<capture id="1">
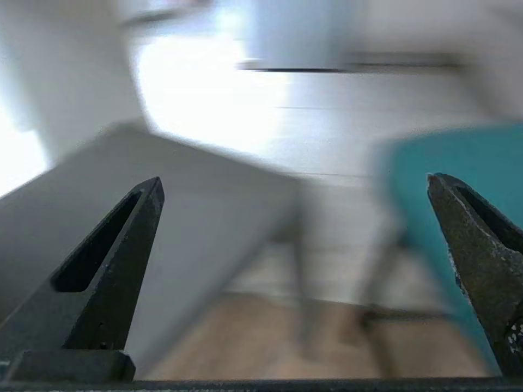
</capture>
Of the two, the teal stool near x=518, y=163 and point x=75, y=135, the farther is point x=75, y=135.
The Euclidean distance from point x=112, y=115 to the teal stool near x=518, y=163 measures 99.6 cm.
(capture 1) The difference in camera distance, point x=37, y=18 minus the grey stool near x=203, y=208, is 31.3 cm.
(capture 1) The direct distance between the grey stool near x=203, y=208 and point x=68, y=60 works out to 66.2 cm.
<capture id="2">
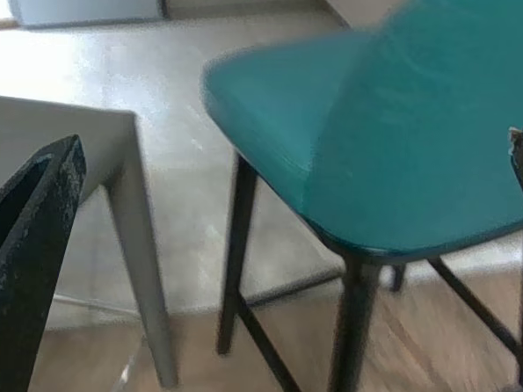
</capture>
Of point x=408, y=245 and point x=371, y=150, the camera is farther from point x=408, y=245.
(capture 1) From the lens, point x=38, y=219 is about 45.0 cm away.
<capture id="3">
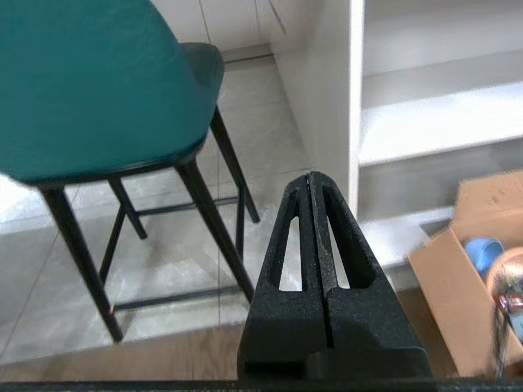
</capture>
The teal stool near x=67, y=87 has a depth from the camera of 46.1 cm.
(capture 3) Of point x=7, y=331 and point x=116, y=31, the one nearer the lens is point x=116, y=31.
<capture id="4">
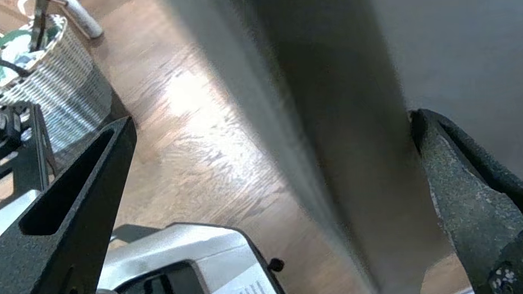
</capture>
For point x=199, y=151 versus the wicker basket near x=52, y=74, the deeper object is point x=199, y=151.
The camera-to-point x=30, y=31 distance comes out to 97.7 cm.
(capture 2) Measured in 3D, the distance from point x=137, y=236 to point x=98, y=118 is 18.0 cm.
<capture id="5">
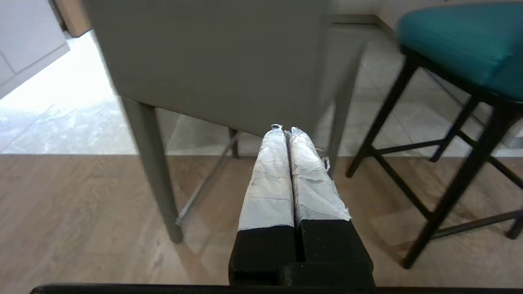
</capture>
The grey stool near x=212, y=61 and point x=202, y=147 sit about 84.2 cm from each other.
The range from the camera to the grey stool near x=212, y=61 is 34.2 cm.
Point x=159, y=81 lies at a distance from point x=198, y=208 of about 60.7 cm.
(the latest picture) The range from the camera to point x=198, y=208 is 92.9 cm.
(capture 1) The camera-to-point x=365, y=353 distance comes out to 86.0 cm.
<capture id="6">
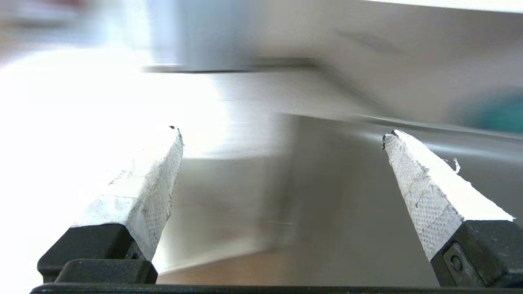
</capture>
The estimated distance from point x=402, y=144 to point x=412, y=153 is 1.1 cm.
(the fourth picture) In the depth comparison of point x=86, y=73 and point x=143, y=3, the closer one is point x=86, y=73.
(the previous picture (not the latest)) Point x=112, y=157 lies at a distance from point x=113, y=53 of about 81.9 cm.
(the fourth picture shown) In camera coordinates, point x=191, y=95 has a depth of 116.4 cm.
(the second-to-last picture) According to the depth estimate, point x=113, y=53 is 41.2 cm from the camera.
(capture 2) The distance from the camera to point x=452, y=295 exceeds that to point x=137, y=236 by 43.2 cm.
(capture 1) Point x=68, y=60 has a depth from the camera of 86.0 cm.
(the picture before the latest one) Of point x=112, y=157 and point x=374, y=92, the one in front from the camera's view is point x=112, y=157.
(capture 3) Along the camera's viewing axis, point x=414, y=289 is 91.4 cm out.
